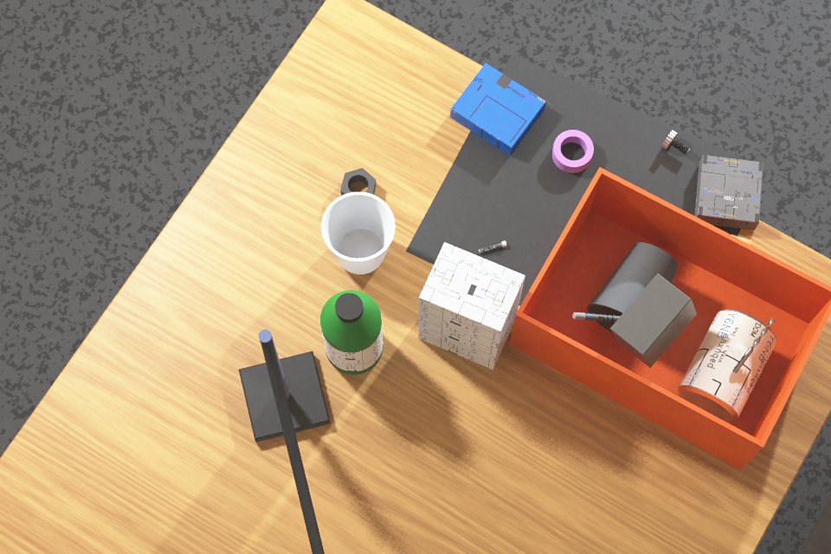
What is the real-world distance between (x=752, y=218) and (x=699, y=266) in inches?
3.30

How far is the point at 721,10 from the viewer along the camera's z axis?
9.028 ft

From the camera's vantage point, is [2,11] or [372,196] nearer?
[372,196]

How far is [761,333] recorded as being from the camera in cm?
170.7

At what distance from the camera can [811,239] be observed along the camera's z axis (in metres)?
2.617

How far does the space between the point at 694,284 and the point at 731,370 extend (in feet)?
0.479

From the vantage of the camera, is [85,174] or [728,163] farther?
[85,174]

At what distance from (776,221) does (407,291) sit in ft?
3.369

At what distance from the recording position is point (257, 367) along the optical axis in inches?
69.87

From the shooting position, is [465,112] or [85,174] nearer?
[465,112]

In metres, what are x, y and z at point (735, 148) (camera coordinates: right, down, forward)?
(0.555, -0.223, 2.668)

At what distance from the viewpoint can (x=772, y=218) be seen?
2.628 metres

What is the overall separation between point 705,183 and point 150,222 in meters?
1.120

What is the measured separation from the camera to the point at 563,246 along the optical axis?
1748 mm

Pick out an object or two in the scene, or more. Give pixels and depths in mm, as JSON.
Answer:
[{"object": "cup", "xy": [358, 231], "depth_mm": 1839}]

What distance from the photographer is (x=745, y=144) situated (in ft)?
8.762

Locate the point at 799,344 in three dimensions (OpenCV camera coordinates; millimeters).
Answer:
(445, 79, 1785)

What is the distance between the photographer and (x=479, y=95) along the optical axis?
1870mm
